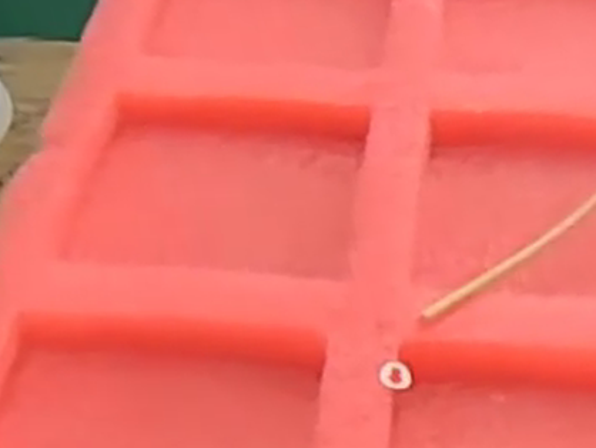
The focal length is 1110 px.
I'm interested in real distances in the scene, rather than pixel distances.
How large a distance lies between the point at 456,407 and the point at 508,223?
0.049m

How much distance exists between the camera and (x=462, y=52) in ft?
0.918

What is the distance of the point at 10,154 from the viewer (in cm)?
30.9

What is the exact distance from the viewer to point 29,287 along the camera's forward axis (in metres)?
0.231

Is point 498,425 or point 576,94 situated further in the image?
point 576,94

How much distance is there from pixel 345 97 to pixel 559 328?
0.271 ft

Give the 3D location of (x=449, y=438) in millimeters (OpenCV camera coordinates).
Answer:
(29, 41, 215)

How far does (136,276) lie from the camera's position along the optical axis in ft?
0.772

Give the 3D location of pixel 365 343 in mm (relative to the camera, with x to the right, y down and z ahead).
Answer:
(13, 23, 216)

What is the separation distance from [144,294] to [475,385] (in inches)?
2.75

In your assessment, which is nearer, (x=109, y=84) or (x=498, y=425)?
(x=498, y=425)

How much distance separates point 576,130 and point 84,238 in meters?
0.115

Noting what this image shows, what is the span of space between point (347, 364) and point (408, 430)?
0.018m

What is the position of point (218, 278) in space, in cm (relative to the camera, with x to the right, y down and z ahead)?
(-1.6, 1.1, 23.2)

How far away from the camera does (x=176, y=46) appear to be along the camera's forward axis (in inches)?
11.38

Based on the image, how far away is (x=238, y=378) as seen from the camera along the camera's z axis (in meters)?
0.227

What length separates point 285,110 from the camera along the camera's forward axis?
0.885ft

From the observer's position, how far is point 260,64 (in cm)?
28.0

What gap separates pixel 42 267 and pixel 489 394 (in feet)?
0.312

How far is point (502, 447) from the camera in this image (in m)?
0.213
